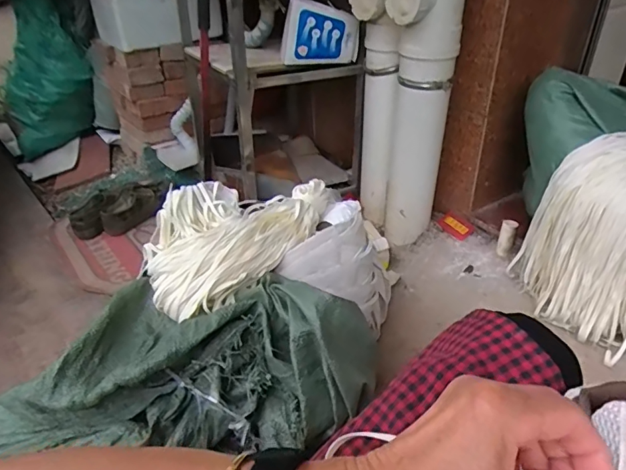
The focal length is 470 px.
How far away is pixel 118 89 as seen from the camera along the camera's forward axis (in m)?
1.465

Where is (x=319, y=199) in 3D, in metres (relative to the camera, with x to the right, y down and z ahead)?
(0.012, -0.070, 0.909)

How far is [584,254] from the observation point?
0.766 metres

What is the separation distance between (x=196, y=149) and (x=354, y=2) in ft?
2.397

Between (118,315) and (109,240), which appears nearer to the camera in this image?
(118,315)

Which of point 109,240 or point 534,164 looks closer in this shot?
point 534,164

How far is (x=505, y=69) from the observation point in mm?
923

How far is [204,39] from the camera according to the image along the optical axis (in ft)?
3.440

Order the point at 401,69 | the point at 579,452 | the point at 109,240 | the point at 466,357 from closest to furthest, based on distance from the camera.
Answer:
the point at 579,452
the point at 466,357
the point at 401,69
the point at 109,240

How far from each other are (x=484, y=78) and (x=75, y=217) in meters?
1.083

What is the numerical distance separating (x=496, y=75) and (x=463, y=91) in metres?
0.079

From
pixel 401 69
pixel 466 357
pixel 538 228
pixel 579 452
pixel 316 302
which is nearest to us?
pixel 579 452

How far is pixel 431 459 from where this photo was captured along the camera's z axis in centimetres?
21.5

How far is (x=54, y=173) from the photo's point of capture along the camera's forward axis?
5.425 feet

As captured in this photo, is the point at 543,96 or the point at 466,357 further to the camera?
the point at 543,96

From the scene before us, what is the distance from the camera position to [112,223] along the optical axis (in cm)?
129.3

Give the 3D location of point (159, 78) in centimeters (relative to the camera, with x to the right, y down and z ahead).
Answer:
(-47.3, -48.2, 143.8)

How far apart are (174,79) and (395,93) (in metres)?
0.779

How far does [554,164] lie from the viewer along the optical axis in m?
0.828

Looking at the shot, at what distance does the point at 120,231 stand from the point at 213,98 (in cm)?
50.4

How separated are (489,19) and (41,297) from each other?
1.155 m

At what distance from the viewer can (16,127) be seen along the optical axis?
2015 millimetres

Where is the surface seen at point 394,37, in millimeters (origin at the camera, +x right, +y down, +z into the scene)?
(164, -399, 942)
